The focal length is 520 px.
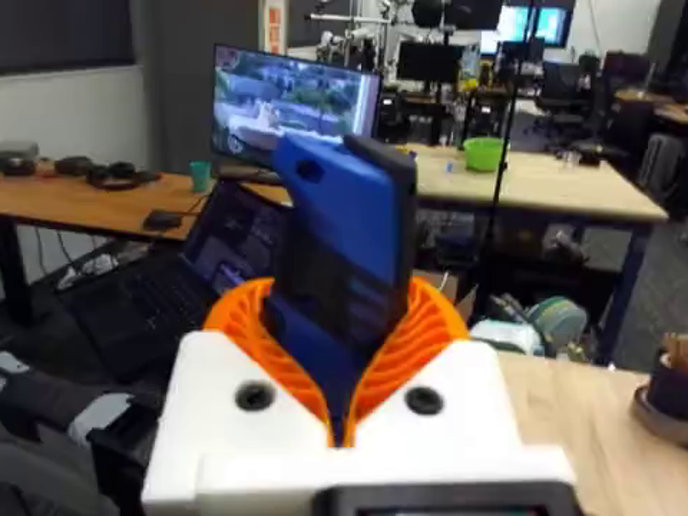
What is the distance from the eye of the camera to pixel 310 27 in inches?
211.26

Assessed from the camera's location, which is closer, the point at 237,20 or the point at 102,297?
the point at 102,297

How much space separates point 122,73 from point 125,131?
0.320 meters

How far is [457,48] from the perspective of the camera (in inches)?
193.30

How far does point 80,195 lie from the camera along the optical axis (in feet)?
5.821

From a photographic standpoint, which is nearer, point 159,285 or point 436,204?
point 159,285

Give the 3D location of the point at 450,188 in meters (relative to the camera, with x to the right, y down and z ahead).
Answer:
(0.434, -0.285, 2.158)

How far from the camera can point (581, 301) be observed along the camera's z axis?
85.40 inches

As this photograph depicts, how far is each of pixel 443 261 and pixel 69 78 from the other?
6.926ft

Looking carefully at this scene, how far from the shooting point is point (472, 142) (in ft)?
8.058

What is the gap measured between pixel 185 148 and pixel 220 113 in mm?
1633

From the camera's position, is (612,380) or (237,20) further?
(237,20)

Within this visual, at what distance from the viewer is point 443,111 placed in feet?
16.041

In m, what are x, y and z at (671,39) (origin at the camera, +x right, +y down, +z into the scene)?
(3.614, -2.424, 5.911)

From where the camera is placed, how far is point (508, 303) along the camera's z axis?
1157mm

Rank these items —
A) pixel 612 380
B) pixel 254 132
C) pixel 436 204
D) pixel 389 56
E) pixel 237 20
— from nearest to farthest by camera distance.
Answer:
pixel 612 380, pixel 254 132, pixel 436 204, pixel 237 20, pixel 389 56

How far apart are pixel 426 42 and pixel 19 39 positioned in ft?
12.065

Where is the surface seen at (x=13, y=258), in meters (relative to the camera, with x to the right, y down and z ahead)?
(-1.465, 0.003, 2.261)

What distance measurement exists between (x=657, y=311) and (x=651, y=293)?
0.243 meters

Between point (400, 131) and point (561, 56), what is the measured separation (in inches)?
180.35

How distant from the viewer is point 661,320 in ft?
8.922

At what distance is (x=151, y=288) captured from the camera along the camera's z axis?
1.003 metres

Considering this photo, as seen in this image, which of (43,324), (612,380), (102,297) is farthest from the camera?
(43,324)
